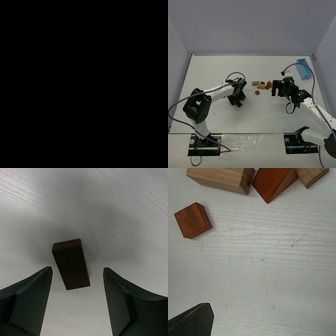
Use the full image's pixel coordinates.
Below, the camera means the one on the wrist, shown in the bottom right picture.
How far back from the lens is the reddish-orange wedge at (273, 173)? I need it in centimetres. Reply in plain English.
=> The distance between the lens and the reddish-orange wedge at (273, 173) is 26 cm.
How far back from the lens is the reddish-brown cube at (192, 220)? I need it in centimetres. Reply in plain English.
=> The distance between the lens and the reddish-brown cube at (192, 220) is 29 cm.
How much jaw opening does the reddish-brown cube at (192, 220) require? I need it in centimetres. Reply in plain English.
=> In reality, the reddish-brown cube at (192, 220) is 3 cm wide.
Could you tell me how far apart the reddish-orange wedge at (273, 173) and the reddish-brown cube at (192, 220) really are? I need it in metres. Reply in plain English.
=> Measured point to point, the reddish-orange wedge at (273, 173) and the reddish-brown cube at (192, 220) are 0.10 m apart.
